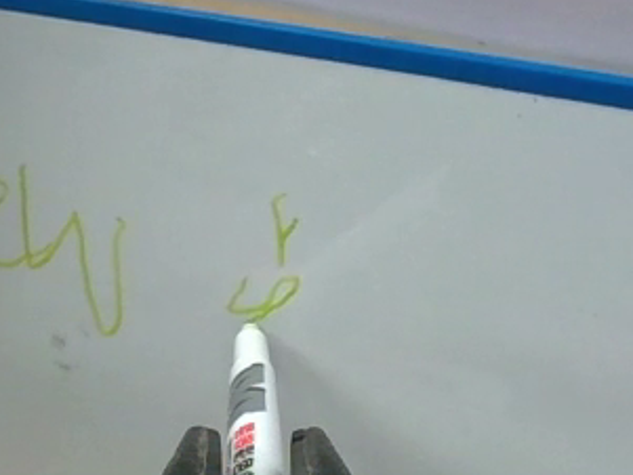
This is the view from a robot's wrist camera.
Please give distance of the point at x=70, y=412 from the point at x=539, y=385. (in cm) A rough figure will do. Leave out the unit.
13
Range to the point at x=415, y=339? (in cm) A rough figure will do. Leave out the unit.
21
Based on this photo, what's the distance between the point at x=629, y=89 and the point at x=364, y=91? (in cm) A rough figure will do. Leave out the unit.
5
